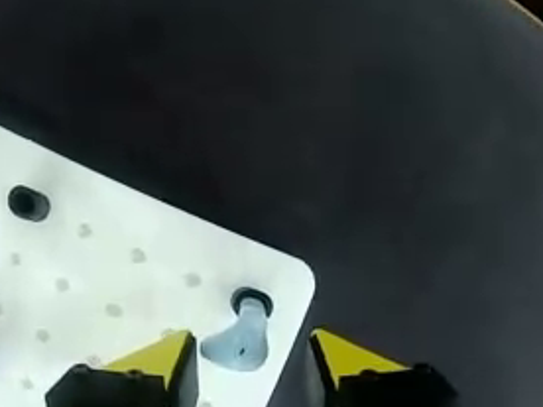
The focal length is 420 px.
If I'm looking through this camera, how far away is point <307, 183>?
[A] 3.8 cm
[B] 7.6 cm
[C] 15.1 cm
[C] 15.1 cm
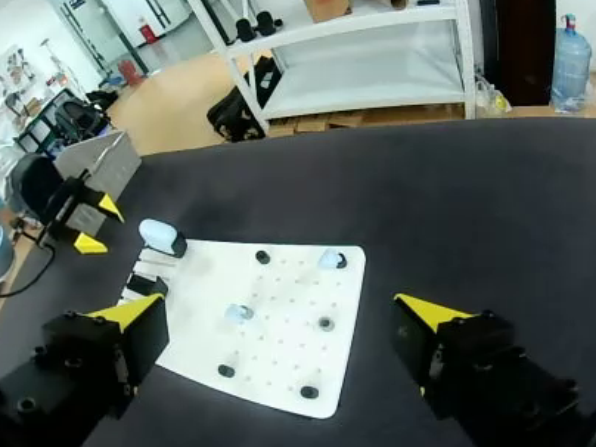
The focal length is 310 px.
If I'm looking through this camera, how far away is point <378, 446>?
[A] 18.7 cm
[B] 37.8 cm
[A] 18.7 cm
